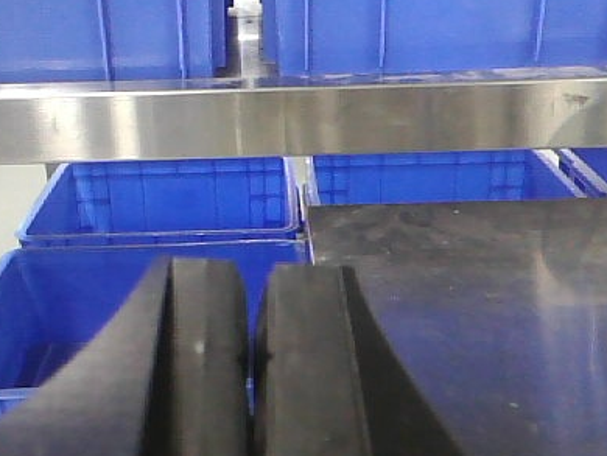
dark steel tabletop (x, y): (x=561, y=333)
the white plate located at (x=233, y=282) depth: not in view
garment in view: no
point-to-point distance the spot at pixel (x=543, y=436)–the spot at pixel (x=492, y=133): 290 mm
